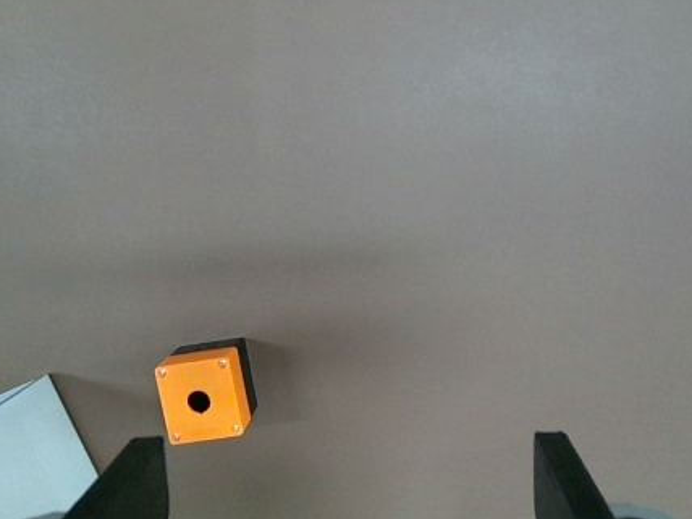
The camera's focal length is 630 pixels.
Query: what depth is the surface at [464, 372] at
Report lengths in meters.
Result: 0.645 m
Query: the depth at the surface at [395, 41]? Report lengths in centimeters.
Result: 59.0 cm
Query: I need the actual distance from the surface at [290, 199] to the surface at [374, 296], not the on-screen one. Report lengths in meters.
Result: 0.129 m
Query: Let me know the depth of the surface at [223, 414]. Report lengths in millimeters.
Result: 607 mm
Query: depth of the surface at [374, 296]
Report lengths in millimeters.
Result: 638 mm
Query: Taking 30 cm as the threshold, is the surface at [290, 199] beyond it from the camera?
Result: yes
